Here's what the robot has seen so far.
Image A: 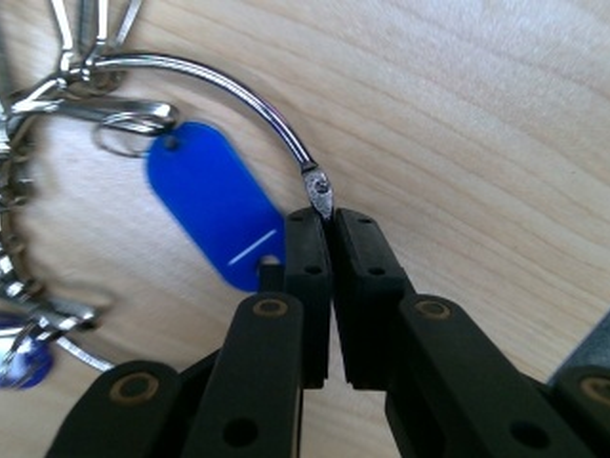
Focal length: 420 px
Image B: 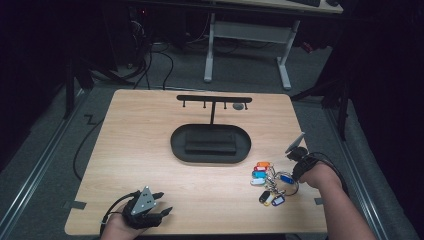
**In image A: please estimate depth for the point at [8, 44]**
8.9 centimetres

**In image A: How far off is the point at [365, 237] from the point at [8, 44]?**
8.9 centimetres

